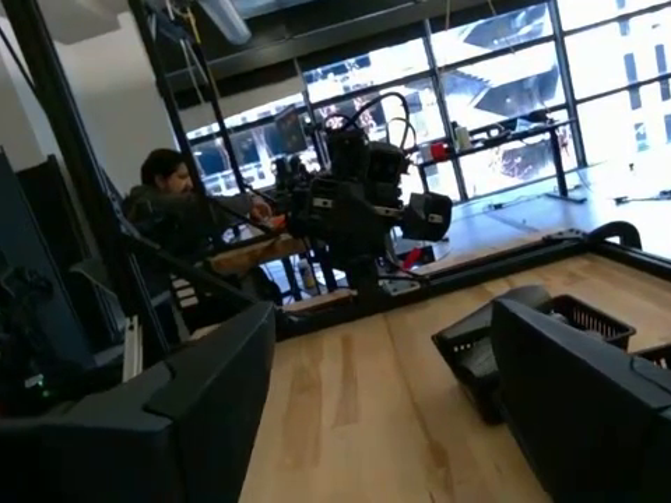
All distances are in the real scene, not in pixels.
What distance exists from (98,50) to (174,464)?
4577 millimetres

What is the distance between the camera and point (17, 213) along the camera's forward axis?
340.6cm

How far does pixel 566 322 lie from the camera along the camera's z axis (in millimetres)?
454

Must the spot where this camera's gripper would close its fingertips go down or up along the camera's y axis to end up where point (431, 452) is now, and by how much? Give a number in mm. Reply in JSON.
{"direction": "down", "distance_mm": 150}

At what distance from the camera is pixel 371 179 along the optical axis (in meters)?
0.60

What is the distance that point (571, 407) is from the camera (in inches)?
2.95

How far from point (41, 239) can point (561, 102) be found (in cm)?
450.0

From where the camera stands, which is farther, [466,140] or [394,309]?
[466,140]

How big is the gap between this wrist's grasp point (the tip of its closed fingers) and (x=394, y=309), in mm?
600

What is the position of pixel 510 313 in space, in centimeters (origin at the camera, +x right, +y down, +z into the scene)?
(3.7, 1.3, 9.5)

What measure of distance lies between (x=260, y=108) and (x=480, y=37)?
6.841ft

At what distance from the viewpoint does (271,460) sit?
0.43 m

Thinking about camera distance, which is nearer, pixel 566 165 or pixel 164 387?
pixel 164 387

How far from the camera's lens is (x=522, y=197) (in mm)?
3906

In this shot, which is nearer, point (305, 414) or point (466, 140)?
point (305, 414)

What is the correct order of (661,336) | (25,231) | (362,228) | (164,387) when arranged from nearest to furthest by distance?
(164,387) → (661,336) → (362,228) → (25,231)

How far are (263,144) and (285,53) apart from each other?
838 millimetres

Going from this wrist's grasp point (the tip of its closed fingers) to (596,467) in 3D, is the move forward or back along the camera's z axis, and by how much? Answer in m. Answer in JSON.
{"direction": "back", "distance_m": 0.040}

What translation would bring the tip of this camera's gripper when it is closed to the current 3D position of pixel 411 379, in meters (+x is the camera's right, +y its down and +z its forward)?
(0.070, 0.122, 0.390)

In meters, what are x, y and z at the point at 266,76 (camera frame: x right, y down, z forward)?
(-0.633, -1.617, 4.202)

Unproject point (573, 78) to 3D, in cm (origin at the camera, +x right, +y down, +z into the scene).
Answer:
(211.8, -153.3, 394.4)

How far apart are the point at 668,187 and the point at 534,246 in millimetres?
2928

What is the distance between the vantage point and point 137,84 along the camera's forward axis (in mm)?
3875

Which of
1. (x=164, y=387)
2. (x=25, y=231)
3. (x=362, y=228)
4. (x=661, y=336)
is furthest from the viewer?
(x=25, y=231)

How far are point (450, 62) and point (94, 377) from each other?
13.397ft

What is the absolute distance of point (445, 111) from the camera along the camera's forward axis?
4128mm

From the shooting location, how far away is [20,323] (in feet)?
2.60
